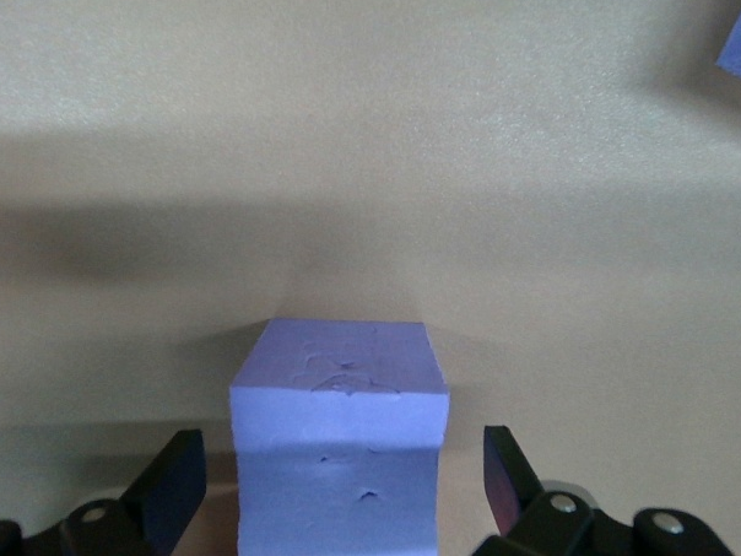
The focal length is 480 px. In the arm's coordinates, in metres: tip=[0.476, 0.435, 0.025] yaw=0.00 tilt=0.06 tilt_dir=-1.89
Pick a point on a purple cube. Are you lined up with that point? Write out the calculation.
Purple cube: at (339, 440)
Where the gripper would land: (344, 436)
Gap right in the picture ≈ 0.002 m
Gap up in the picture ≈ 0.020 m
Picture right, in the arm's axes = (cos(yaw), sin(yaw)) = (cos(0.00), sin(0.00)) = (1.000, 0.000)
Picture up, in the arm's axes = (-sin(yaw), cos(yaw)) = (0.000, 1.000)
Move = gap right · picture right + gap up · picture up = 0.002 · (1.000, 0.000) + 0.020 · (0.000, 1.000) = (0.002, 0.020) m
Target = tip + move = (0.476, 0.435) + (0.002, 0.020) = (0.478, 0.455) m
Length of the move = √(0.002² + 0.020²) = 0.02010 m
Lined up (within 0.02 m)? 0.02010 ≥ 0.02, so no
